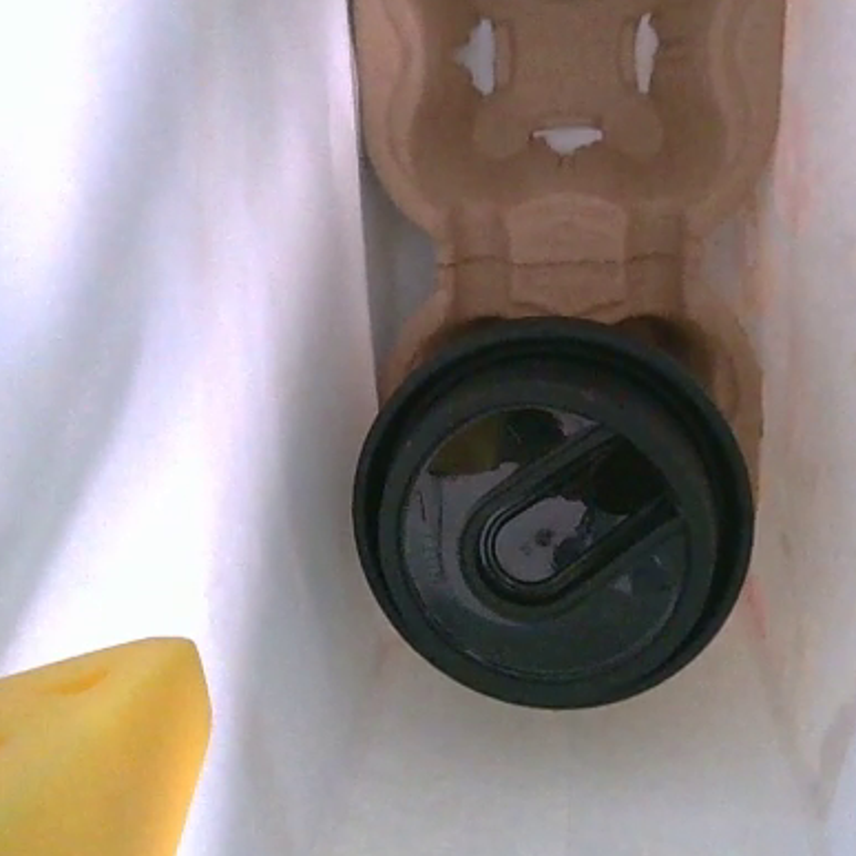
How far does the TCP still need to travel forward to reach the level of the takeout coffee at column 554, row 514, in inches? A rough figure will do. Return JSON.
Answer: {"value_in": 3}
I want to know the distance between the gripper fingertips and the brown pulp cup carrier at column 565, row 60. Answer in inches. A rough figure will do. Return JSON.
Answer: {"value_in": 8}
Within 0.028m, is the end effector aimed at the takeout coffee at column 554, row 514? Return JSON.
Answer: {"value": false}
